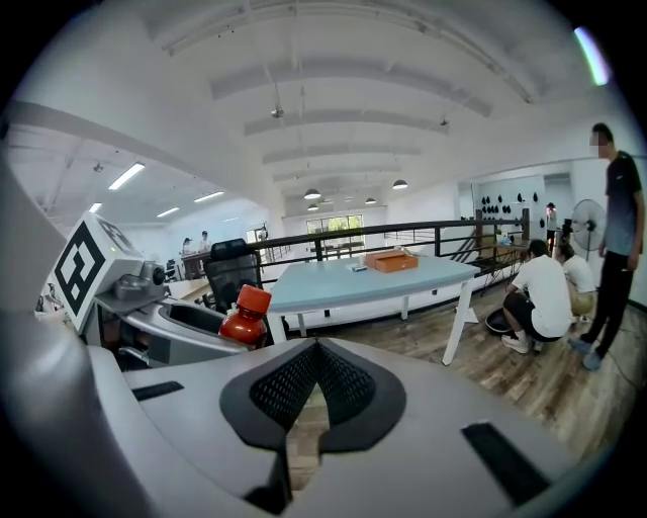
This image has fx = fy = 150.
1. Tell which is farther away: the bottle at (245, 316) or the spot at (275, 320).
spot at (275, 320)
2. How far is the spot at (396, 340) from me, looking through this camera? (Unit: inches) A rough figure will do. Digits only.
48
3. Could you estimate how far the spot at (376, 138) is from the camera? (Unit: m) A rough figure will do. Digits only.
3.30
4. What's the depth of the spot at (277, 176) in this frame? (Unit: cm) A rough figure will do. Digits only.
455
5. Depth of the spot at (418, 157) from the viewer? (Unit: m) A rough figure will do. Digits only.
4.14
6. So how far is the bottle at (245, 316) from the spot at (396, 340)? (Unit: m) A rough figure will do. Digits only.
1.48
